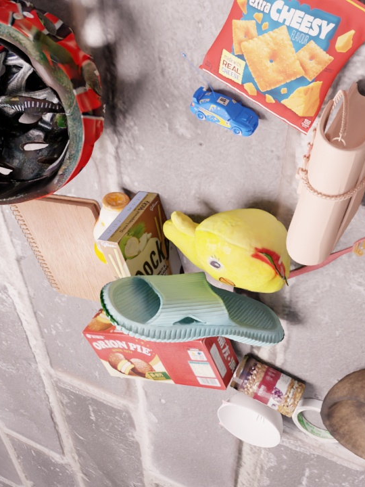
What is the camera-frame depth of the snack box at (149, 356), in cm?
99.7
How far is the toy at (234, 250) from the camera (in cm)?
76.3
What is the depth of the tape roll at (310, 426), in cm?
100.6
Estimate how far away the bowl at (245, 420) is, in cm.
105.0
